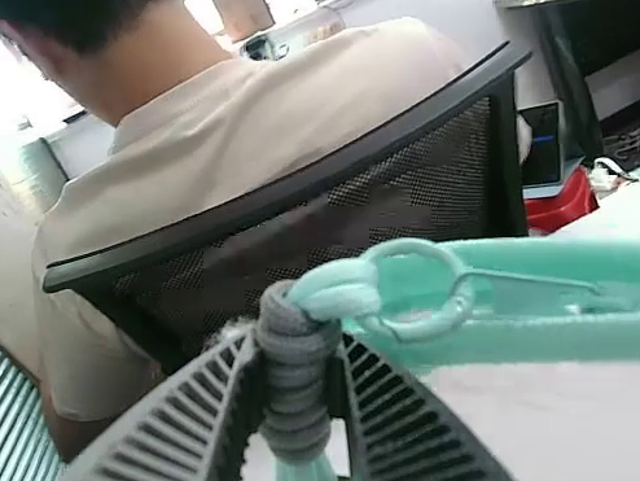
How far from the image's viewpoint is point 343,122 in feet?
1.565

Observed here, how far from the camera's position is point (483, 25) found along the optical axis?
2498mm

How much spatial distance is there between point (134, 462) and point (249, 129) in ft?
1.376

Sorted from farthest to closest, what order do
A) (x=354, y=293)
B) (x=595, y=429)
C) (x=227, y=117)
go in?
(x=227, y=117)
(x=595, y=429)
(x=354, y=293)

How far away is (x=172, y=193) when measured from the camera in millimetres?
480

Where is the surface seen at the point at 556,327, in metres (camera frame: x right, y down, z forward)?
(0.052, 0.019, 0.130)

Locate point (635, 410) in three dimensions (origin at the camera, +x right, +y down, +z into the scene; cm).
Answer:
(17.9, 9.6, 33.9)

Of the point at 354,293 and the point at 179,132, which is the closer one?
the point at 354,293

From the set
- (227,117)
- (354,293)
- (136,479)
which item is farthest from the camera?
(227,117)

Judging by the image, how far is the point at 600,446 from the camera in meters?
0.330

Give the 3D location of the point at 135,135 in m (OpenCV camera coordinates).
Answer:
(-0.159, -0.090, 0.499)

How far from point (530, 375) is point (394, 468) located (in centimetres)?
33.8

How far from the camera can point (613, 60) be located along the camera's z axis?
2349 mm

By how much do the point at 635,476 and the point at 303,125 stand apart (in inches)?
12.91

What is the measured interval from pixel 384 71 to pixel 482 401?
0.274 metres

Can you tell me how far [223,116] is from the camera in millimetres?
483

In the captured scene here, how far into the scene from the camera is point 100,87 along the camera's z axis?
0.505 metres

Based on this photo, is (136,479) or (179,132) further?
(179,132)

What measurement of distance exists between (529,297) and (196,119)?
40.4cm

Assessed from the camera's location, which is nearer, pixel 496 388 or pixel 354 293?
pixel 354 293

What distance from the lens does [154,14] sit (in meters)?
0.491

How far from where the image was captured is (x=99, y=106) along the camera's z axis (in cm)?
52.2

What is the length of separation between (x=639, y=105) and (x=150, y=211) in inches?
99.52
